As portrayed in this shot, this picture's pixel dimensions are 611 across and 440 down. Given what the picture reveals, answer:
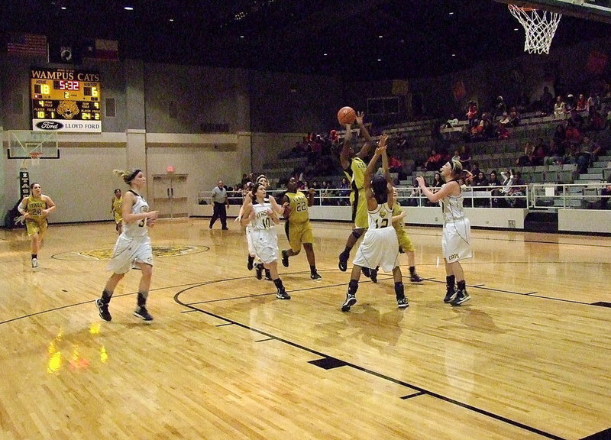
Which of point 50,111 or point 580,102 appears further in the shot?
point 50,111

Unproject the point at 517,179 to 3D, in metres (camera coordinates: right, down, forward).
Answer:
(5.86, -1.11, 17.38)

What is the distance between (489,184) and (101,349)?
1475 cm

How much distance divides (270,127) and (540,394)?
27.5 meters

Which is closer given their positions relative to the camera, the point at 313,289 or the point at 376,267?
the point at 376,267

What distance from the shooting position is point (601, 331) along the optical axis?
566 cm

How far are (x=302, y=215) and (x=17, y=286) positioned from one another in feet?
14.4

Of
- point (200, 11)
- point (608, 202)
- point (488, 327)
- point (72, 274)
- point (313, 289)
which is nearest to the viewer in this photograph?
point (488, 327)

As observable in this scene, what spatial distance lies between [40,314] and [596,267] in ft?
26.1

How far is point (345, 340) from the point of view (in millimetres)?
5648

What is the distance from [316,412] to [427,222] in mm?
15735

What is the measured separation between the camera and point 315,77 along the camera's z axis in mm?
31625

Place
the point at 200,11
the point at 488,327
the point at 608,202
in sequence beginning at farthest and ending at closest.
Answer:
the point at 200,11 → the point at 608,202 → the point at 488,327

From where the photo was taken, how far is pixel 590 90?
68.0ft

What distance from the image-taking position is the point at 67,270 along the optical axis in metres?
11.3

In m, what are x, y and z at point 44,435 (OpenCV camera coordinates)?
(-1.49, 1.24, 3.60)

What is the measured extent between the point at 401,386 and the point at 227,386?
1.21 m

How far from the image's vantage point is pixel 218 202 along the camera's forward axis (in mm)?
20406

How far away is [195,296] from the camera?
8.17 meters

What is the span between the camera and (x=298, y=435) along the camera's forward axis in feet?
11.5

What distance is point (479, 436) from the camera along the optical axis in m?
3.38

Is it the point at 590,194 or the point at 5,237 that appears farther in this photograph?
the point at 5,237

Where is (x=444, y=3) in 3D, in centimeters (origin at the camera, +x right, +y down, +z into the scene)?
(462, -722, 2094)
